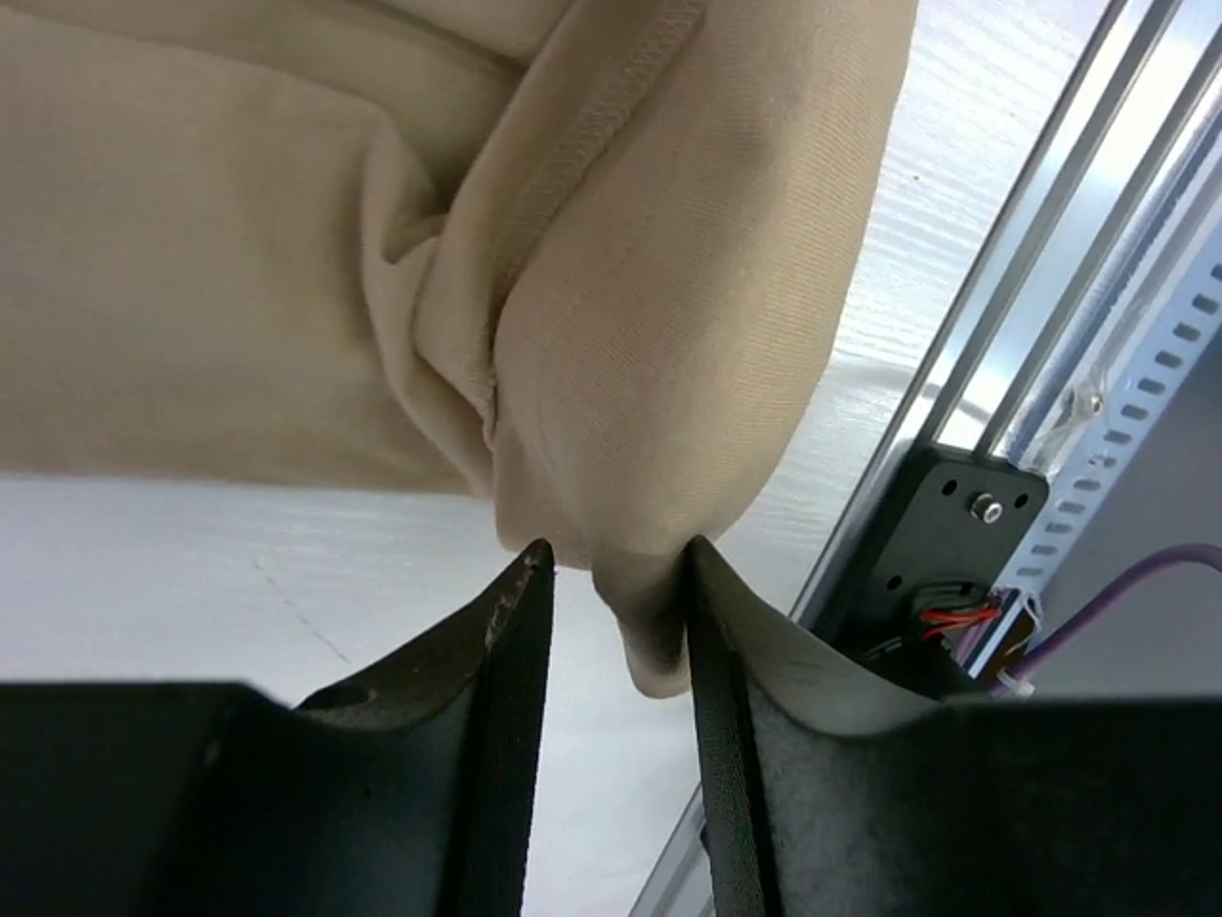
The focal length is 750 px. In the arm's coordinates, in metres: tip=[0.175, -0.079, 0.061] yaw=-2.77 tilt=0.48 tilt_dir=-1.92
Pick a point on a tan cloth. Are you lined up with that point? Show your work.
Tan cloth: at (520, 253)
Where the gripper would land: (613, 555)
Gap right in the picture ~ -0.008 m
Gap up in the picture ~ 0.054 m
Picture right, in the arm's axes = (cos(yaw), sin(yaw)) = (cos(-2.77), sin(-2.77)) = (-0.932, -0.363)
Picture up, in the arm's axes = (-sin(yaw), cos(yaw)) = (0.363, -0.932)
Move = gap right * picture right + gap up * picture up = -0.008 * (-0.932, -0.363) + 0.054 * (0.363, -0.932) = (0.027, -0.047) m
New position = tip + move = (0.175, -0.079) + (0.027, -0.047) = (0.202, -0.126) m
Distance to move = sqrt(0.027**2 + (-0.047)**2) = 0.054 m
Lined up (within 0.02 m)? 0.054 >= 0.02, so no
